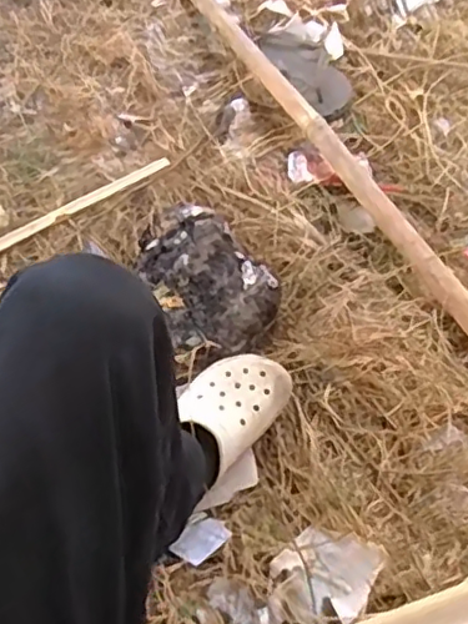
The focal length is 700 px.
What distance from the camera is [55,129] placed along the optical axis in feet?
3.901

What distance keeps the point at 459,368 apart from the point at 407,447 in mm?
129

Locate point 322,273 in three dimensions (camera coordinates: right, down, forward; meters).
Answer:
(0.123, -0.053, 0.968)

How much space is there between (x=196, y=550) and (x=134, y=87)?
0.812m

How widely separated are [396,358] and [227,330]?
21.9cm

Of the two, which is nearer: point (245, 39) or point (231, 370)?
point (231, 370)

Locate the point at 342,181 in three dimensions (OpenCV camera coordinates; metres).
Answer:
(0.168, -0.201, 1.068)

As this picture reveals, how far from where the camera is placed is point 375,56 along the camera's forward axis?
4.104 feet

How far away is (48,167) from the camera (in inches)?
44.52

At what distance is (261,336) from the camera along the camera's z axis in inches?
36.43

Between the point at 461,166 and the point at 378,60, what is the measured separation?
282 mm

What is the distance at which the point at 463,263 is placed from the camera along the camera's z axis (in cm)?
101.4

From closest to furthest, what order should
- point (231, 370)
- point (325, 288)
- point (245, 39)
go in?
point (231, 370)
point (325, 288)
point (245, 39)

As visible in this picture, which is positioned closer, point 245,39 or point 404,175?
point 404,175

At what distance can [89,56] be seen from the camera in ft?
4.162

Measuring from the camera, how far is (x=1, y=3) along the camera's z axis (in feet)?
4.415

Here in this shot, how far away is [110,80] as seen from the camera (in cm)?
124.6

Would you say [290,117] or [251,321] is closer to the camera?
[251,321]

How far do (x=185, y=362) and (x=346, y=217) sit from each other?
1.155 ft

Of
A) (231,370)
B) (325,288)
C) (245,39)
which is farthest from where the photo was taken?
(245,39)

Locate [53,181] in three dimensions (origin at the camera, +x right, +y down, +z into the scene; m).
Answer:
(-0.283, -0.206, 1.105)

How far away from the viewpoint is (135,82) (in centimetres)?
124.8

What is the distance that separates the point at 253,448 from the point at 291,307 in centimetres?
19.5
